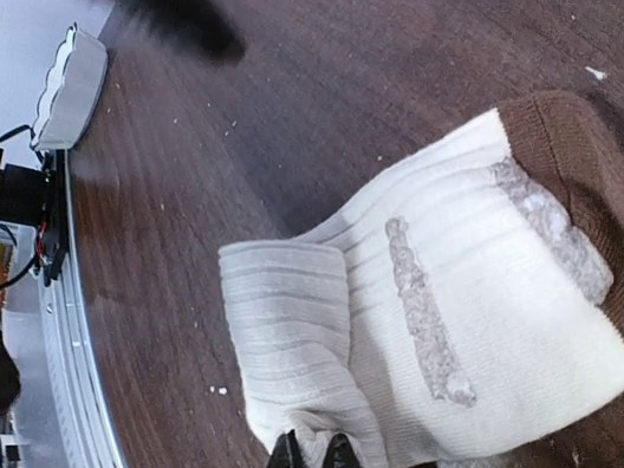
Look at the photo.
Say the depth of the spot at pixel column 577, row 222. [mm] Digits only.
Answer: 73
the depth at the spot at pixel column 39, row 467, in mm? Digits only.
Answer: 366
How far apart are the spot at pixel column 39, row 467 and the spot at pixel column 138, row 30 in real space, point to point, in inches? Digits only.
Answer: 20.4
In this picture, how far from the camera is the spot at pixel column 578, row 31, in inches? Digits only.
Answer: 3.1
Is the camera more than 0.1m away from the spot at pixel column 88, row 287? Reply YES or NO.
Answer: YES.
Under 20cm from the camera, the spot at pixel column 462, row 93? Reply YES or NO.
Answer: YES.
